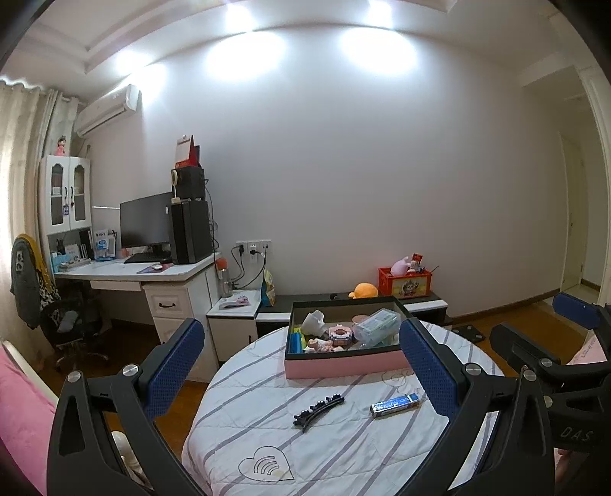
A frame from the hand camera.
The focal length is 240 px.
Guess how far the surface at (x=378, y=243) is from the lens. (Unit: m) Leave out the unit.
1.53
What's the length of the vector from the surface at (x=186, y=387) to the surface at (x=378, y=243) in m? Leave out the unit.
1.56
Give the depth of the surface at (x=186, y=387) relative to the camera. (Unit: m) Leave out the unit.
1.14
